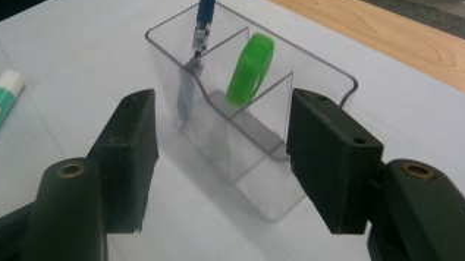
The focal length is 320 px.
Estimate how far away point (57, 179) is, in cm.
6.5
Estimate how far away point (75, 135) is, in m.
0.30
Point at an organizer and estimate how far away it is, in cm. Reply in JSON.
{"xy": [236, 135], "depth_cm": 17.9}
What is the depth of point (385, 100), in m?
0.28
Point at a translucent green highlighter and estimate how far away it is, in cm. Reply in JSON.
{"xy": [250, 71], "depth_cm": 18.2}
